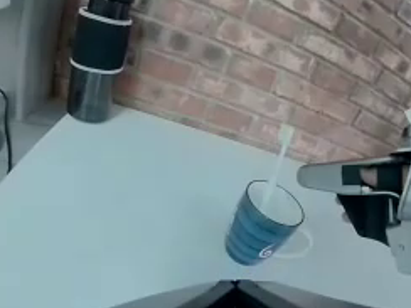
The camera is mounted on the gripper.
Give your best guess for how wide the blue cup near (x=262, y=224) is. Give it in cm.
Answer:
6.3
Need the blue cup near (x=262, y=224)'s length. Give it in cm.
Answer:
11.1
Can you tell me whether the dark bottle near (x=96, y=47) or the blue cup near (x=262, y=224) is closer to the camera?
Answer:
blue cup
